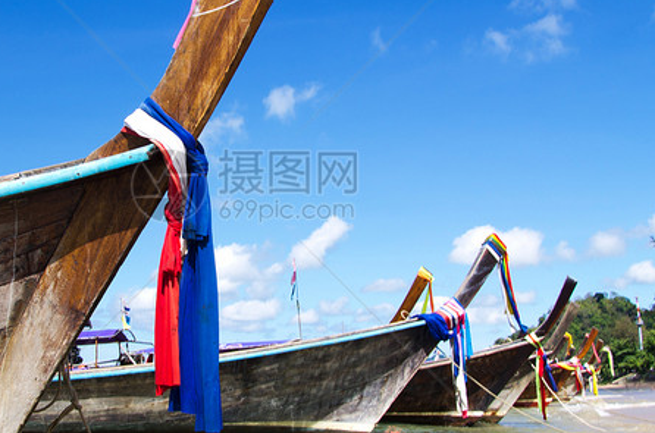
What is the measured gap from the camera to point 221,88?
3.69 meters

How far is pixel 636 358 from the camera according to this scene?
49.6 meters

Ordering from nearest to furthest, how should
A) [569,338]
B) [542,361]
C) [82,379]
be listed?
1. [82,379]
2. [542,361]
3. [569,338]

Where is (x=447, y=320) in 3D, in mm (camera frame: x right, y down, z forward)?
(1595, 1408, 10490)

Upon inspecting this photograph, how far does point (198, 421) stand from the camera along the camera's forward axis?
11.9 feet

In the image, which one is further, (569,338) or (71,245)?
(569,338)

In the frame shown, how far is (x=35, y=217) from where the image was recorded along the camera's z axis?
353 cm

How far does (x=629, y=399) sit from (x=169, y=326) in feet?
91.0

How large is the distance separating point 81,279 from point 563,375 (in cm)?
2130

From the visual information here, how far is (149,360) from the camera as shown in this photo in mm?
13801

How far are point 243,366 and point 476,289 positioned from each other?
11.8ft

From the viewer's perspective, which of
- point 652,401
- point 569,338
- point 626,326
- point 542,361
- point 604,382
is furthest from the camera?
point 626,326

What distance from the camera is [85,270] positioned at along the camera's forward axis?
3.56 meters

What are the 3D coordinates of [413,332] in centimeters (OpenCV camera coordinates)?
(113, 156, 1037)

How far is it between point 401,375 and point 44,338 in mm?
7529

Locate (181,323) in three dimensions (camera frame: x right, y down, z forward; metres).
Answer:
(-0.74, 0.54, 3.71)

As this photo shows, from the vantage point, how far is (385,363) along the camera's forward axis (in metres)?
10.2

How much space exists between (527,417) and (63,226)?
1676 centimetres

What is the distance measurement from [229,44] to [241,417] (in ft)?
22.3

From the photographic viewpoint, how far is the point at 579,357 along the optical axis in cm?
1881

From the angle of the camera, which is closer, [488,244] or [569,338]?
[488,244]

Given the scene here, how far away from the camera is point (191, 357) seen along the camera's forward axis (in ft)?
12.1

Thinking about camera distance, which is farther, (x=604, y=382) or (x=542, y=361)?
(x=604, y=382)
